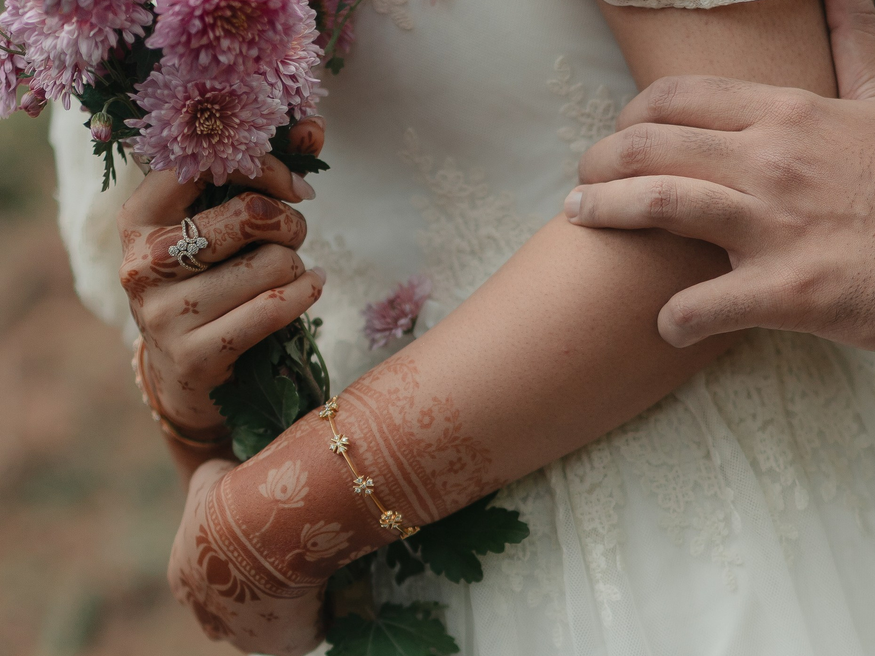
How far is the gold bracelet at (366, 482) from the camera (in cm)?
114.5
